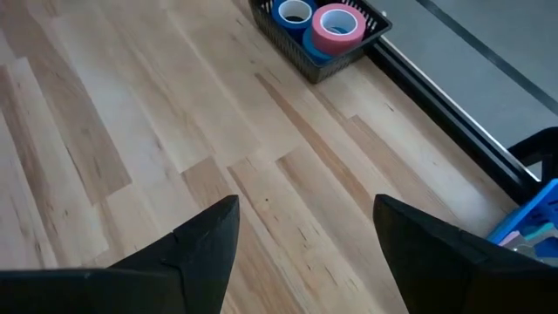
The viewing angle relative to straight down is 24 degrees.
